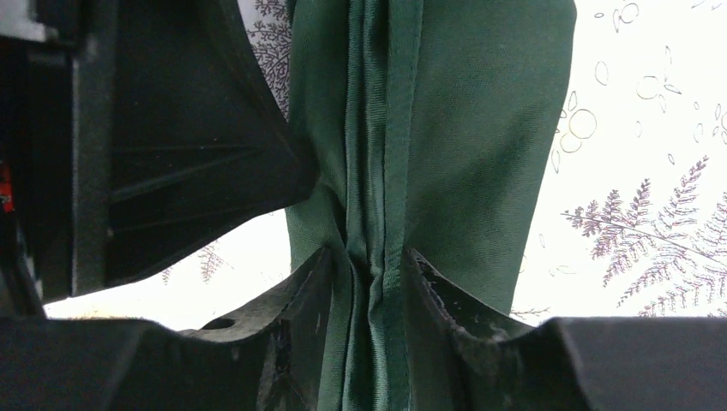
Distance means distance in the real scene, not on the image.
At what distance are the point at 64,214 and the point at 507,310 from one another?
0.514ft

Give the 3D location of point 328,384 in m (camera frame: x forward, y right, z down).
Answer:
(0.161, -0.017, 0.076)

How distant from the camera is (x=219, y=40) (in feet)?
0.252

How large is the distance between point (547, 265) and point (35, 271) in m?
0.162

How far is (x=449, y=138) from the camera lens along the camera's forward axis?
0.443ft

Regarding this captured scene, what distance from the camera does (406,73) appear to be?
0.128 metres

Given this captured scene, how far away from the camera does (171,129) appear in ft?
0.263

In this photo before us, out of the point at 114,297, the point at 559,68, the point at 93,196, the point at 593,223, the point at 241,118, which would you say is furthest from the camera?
the point at 114,297

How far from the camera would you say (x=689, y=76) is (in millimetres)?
129

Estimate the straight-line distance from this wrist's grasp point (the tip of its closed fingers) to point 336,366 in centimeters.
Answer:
5.3

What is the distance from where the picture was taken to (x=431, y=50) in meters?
0.128

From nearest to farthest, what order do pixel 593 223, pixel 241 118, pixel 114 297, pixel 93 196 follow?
pixel 93 196
pixel 241 118
pixel 593 223
pixel 114 297

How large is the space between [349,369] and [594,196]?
12.2 cm

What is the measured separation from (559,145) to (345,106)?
0.081 meters

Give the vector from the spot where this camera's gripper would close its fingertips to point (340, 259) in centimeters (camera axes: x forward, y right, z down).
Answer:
(-0.2, -1.0, 0.1)

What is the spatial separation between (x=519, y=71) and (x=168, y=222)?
118mm

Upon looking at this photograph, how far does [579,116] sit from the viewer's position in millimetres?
135

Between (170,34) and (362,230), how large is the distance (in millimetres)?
93

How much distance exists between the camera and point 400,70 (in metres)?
0.127

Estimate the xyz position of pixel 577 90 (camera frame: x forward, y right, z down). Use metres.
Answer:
(0.132, 0.075, -0.043)

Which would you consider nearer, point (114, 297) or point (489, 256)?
point (489, 256)

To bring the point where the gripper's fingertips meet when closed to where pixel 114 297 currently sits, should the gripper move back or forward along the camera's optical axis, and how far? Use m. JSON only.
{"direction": "forward", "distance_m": 0.021}

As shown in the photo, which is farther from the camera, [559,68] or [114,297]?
[114,297]

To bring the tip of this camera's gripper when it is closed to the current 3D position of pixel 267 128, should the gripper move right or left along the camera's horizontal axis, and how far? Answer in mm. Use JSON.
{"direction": "left", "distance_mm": 26}

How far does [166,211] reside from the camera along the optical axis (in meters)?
0.088

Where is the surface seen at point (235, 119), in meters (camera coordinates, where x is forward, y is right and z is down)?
(0.092, -0.033, -0.022)

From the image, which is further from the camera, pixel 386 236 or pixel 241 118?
pixel 386 236
